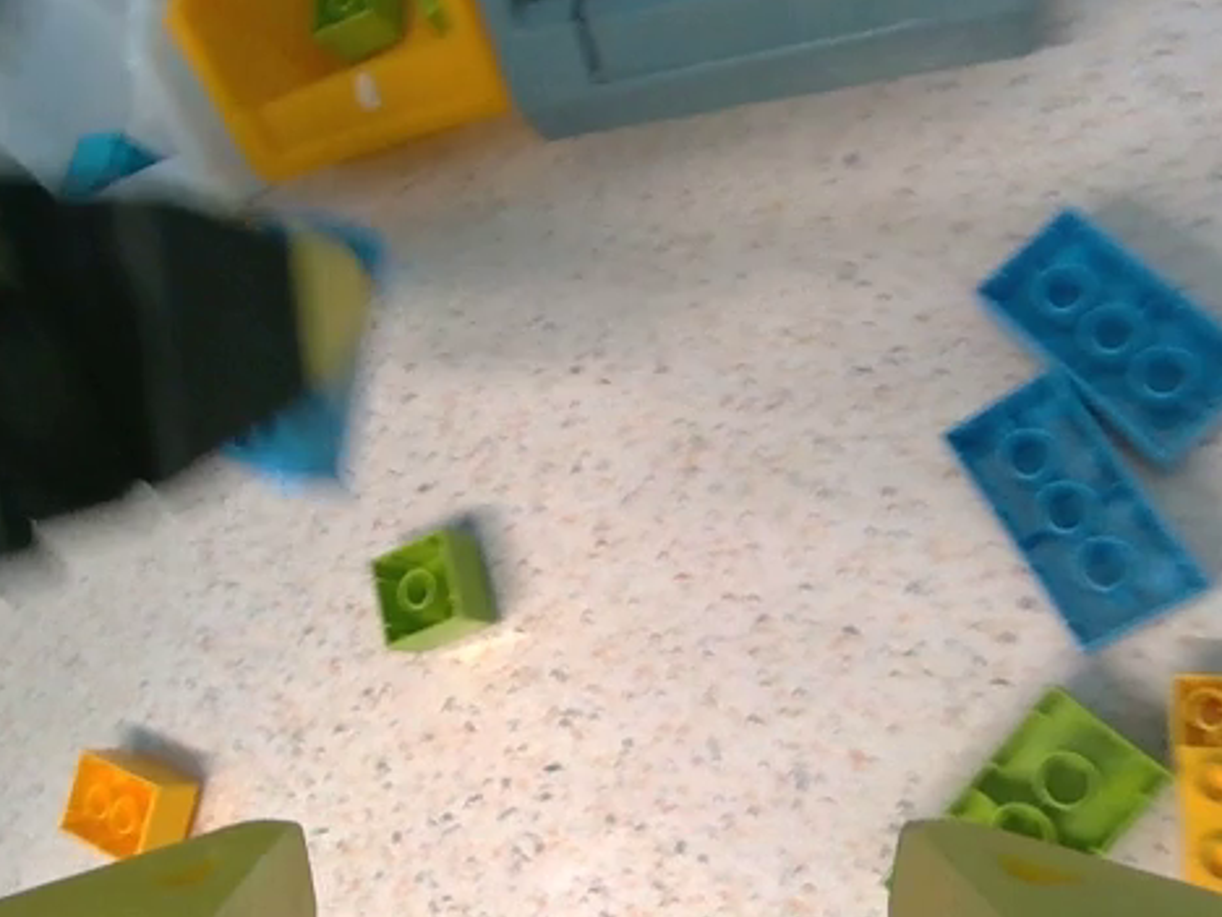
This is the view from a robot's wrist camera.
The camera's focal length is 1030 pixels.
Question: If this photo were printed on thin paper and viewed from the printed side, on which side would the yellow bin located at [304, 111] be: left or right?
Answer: left

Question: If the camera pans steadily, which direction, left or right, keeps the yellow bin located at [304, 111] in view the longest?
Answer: left

